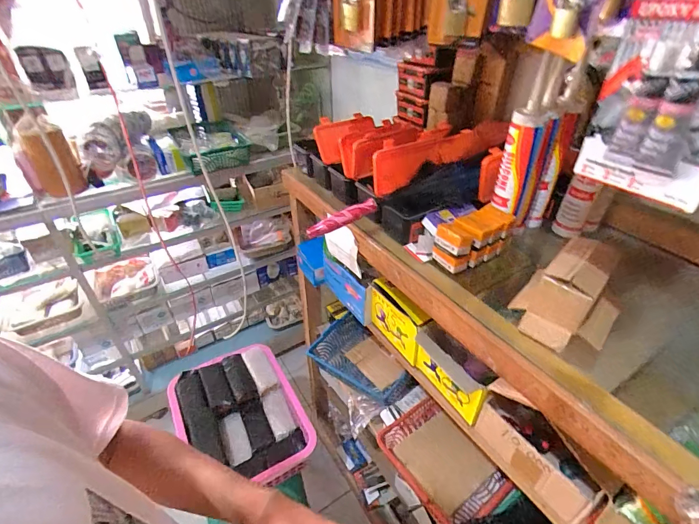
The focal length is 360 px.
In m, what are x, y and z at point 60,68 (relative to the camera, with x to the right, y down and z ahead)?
(-0.837, -0.561, 1.048)

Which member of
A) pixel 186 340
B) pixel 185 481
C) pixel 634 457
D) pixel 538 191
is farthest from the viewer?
pixel 186 340

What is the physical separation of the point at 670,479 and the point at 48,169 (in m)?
1.405

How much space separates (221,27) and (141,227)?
0.776m

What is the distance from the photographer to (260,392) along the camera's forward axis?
1.073 meters

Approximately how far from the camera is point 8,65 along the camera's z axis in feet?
3.320

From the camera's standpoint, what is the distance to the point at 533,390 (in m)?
0.431

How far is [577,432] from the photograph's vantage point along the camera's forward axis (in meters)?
0.400

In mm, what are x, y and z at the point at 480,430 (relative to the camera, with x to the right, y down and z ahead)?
(232, 299, 641)

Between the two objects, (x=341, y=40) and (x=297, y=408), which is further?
(x=297, y=408)

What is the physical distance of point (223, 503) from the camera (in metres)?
0.373

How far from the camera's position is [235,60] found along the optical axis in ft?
3.945

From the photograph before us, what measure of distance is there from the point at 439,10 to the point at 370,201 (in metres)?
0.264

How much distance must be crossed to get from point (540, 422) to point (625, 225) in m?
0.367

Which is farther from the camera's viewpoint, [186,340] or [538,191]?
[186,340]

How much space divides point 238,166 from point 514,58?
86.5 centimetres

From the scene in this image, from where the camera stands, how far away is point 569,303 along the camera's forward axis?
16.94 inches

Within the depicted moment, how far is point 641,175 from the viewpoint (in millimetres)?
303

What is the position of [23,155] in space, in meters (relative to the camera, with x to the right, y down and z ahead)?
(-0.908, -0.298, 1.008)

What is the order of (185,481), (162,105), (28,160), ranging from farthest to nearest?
1. (162,105)
2. (28,160)
3. (185,481)

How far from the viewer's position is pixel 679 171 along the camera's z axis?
282 mm

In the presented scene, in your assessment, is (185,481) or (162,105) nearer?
(185,481)

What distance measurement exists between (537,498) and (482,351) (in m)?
0.273
